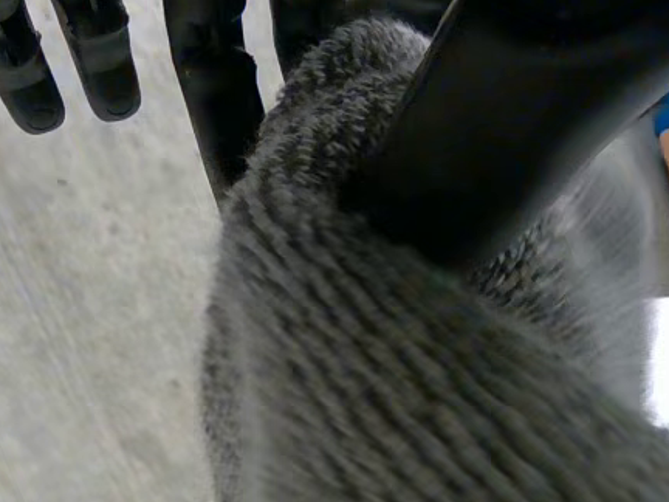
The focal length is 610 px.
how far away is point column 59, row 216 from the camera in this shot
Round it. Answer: 68 cm from the camera.
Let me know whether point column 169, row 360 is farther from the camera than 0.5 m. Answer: yes
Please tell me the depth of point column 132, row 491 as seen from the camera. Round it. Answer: It's about 68 cm away.
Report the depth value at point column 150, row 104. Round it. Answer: Estimated at 76 cm.
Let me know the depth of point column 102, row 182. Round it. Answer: I'd say 72 cm.
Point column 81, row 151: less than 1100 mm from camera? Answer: yes
